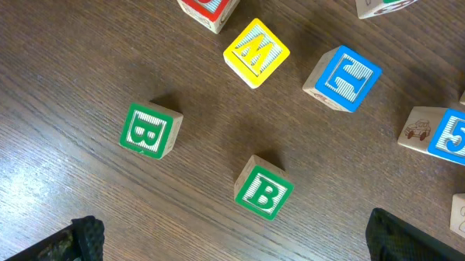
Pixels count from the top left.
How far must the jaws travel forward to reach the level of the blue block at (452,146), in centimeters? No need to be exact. 7 cm
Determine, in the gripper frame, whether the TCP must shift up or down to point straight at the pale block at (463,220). Down
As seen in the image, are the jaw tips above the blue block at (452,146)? No
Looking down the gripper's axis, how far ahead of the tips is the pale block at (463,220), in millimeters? 70 mm
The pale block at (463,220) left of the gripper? No
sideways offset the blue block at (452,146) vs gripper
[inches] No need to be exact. 6 in to the right
